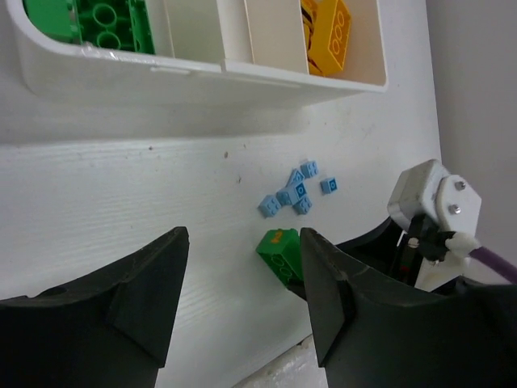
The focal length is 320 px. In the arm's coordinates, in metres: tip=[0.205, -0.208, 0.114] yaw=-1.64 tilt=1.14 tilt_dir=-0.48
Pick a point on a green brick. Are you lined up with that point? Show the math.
Green brick: at (279, 246)
Where the gripper would land if lowered vertically: (151, 232)
Gap right in the picture ≈ 0.109 m
Gap up in the picture ≈ -0.014 m
Picture right, in the arm's axes = (cos(yaw), sin(yaw)) = (cos(-1.64), sin(-1.64)) = (-0.069, -0.998)
Picture up, in the arm's axes = (-sin(yaw), cos(yaw)) = (0.998, -0.069)
Move = gap right × picture right + gap up × picture up = 0.109 × (-0.069, -0.998) + (-0.014) × (0.998, -0.069) = (-0.021, -0.108) m
Target = tip + move = (0.205, -0.208) + (-0.021, -0.108) = (0.184, -0.316) m
Length of the move = √((-0.021)² + (-0.108)²) = 0.110 m
Lined up (within 0.02 m)? 0.110 ≥ 0.02, so no
